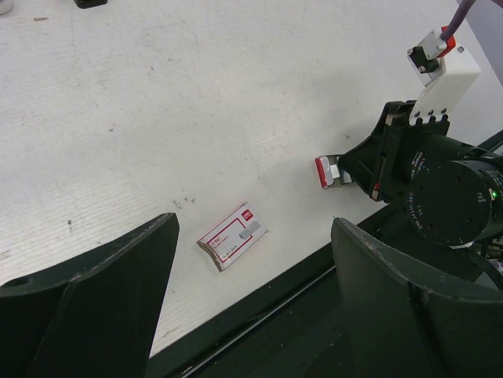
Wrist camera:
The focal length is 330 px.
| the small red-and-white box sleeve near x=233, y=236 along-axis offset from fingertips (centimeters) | 9.2 |
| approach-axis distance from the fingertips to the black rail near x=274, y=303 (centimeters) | 4.5 |
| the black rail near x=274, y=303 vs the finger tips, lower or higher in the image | lower |
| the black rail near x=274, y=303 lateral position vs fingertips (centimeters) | right 1.6 |
